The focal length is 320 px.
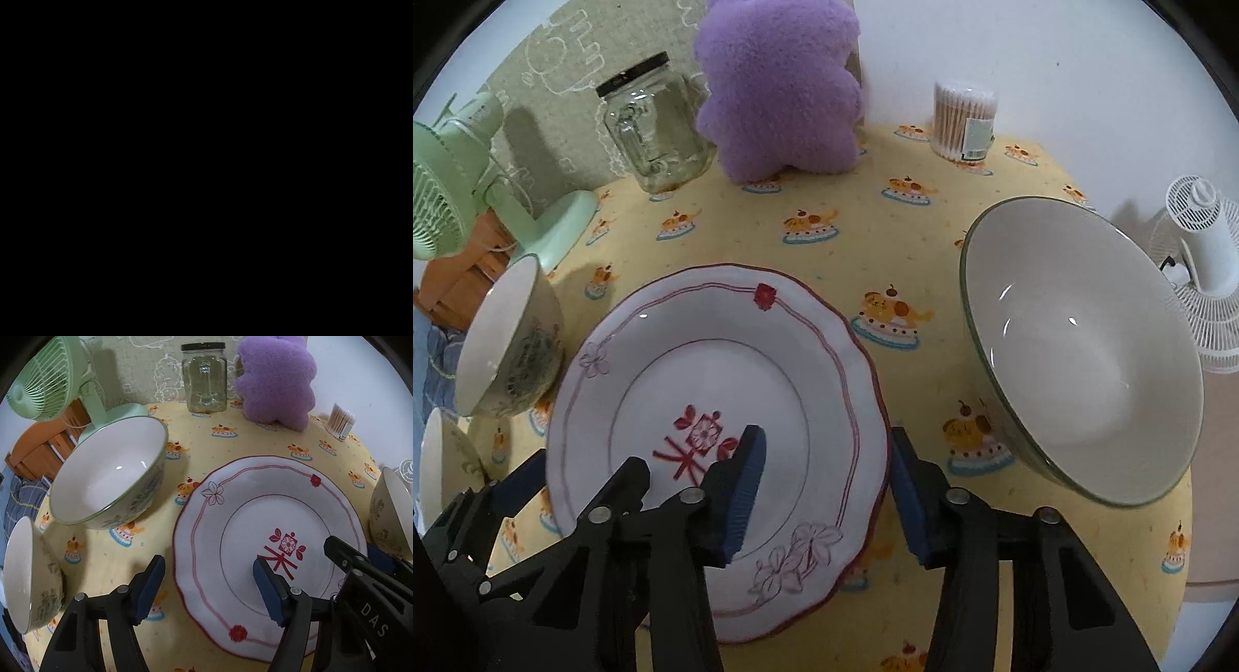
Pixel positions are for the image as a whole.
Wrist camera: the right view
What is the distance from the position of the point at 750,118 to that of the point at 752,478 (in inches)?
9.11

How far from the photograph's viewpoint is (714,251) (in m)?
0.205

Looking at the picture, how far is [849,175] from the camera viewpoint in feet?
0.745

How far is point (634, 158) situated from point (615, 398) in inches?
8.78

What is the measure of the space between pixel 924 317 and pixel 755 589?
0.151 m

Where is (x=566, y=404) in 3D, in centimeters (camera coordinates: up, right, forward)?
(-2.8, -14.3, 13.3)

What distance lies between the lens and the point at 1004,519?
66 mm

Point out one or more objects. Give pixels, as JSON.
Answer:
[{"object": "white fan", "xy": [1203, 258]}]

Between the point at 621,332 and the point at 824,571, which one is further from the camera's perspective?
the point at 621,332

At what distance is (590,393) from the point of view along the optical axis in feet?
0.465

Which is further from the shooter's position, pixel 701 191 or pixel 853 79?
pixel 701 191

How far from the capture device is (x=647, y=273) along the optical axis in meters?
0.208

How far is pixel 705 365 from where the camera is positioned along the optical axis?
0.515ft

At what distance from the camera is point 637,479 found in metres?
0.118

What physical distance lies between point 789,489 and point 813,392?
0.044 m

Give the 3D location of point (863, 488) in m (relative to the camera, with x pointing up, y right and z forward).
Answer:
(-0.046, 0.014, 0.101)

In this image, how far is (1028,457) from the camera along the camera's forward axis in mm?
77

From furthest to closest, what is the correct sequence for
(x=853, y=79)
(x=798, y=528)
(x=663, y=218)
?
(x=663, y=218) → (x=853, y=79) → (x=798, y=528)
